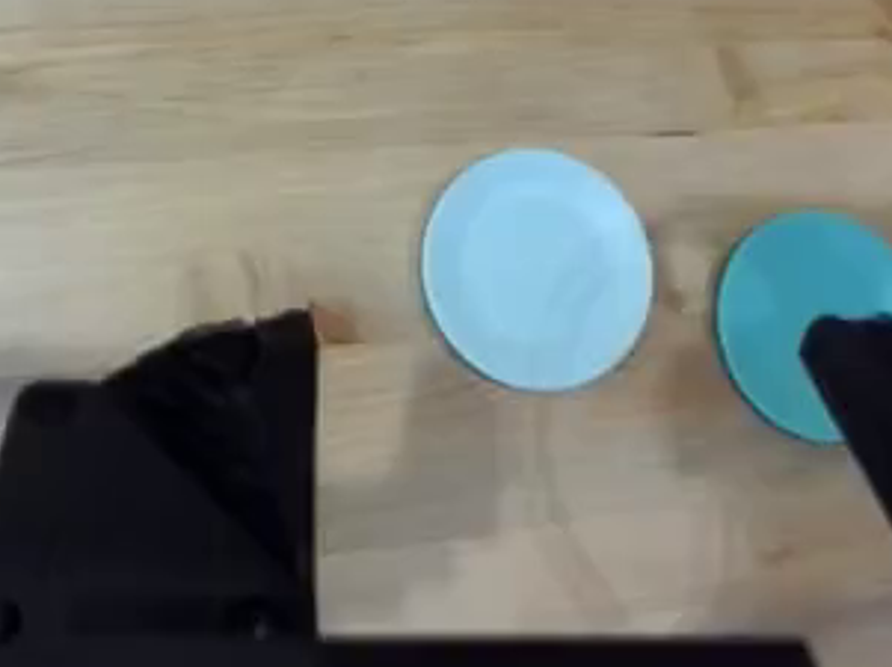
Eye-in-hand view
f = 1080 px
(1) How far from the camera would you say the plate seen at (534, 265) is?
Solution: About 0.512 metres.
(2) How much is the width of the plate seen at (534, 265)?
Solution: About 0.113 metres.
